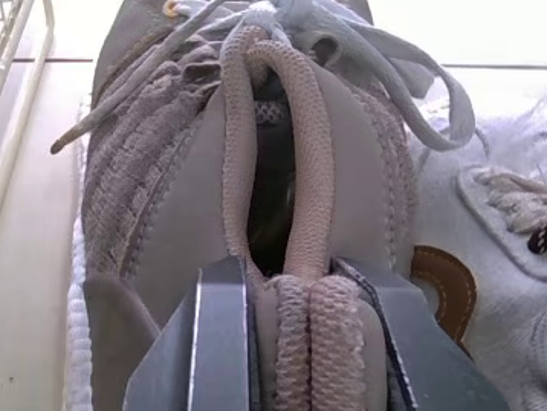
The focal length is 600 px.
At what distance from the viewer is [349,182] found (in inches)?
4.13

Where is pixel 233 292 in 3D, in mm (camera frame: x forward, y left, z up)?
(78, 5, -12)

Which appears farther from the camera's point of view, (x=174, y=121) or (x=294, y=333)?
(x=174, y=121)

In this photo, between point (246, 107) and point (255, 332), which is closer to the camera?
point (255, 332)

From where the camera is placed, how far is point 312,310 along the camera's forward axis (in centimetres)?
7.6

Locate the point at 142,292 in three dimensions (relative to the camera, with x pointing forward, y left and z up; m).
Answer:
(0.107, 0.024, -0.016)

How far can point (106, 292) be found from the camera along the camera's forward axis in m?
0.113

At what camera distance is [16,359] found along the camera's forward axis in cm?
16.7

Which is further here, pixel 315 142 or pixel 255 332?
pixel 315 142

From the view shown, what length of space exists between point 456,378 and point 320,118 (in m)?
0.054

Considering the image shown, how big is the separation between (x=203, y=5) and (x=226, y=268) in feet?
0.248

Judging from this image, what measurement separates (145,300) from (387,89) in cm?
6.9

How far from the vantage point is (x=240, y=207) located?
0.101m

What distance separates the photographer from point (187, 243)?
0.335ft

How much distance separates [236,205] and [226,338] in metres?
0.036

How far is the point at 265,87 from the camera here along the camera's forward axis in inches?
4.58

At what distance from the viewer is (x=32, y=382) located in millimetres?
163
